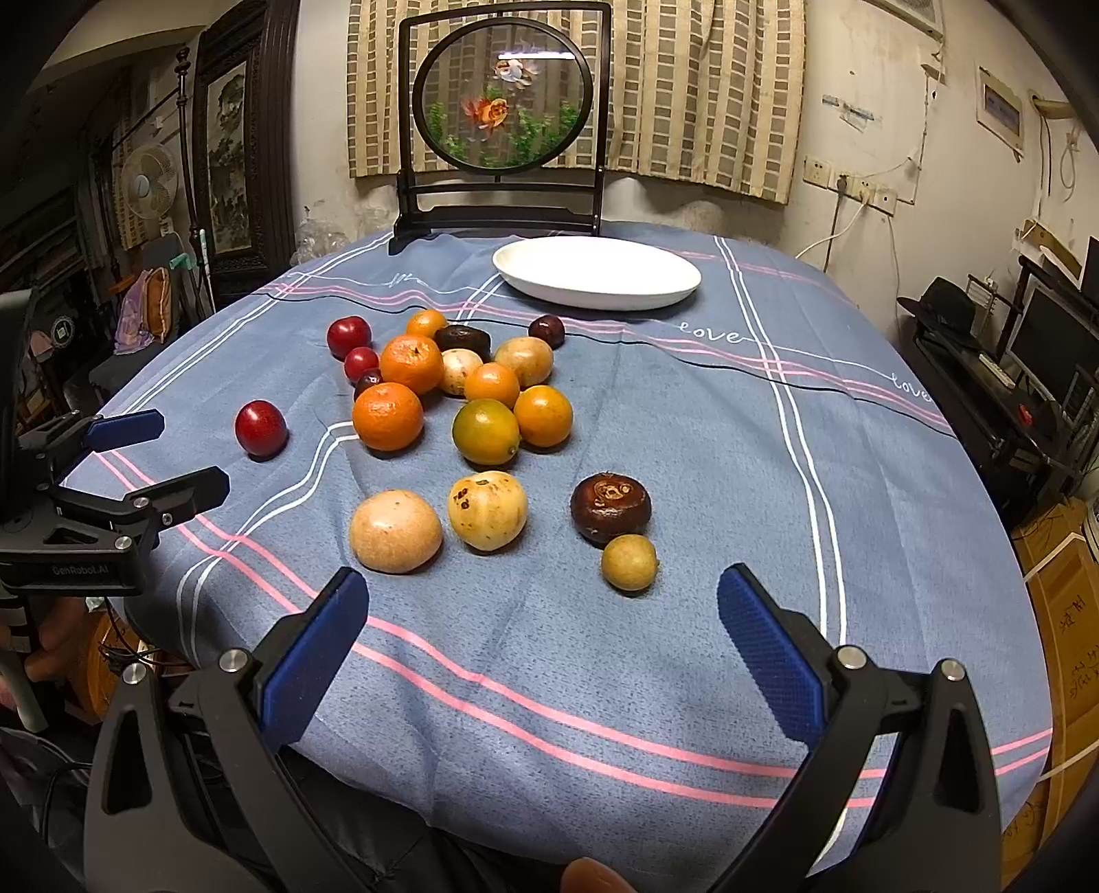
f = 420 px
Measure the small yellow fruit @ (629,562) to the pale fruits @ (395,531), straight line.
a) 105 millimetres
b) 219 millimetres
a) 105 millimetres
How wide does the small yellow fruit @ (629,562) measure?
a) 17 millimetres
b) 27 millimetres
b) 27 millimetres
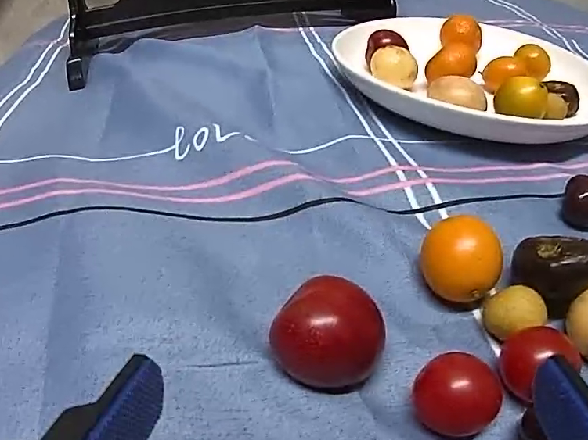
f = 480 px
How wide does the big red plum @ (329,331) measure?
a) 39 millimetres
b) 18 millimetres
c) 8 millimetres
a) 39 millimetres
